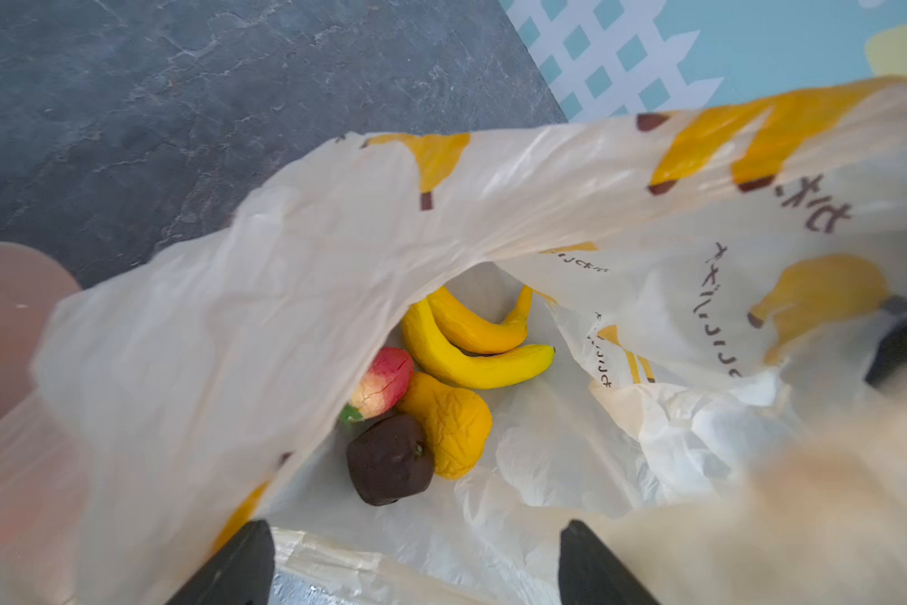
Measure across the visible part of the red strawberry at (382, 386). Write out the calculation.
Actual size ≈ 6.0 cm
Edges: (361, 420), (406, 350)
Size in pixels = sqrt((406 - 361)^2 + (420 - 350)^2) = 83 px
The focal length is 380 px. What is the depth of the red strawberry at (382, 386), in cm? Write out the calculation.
Depth = focal length * actual size / size in pixels = 380 * 6.0 / 83 = 27.5 cm
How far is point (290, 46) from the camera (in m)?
0.341
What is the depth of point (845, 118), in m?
0.087
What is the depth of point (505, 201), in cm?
11.1
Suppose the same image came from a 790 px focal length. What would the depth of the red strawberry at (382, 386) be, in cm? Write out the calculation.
Depth = focal length * actual size / size in pixels = 790 * 6.0 / 83 = 57.1 cm
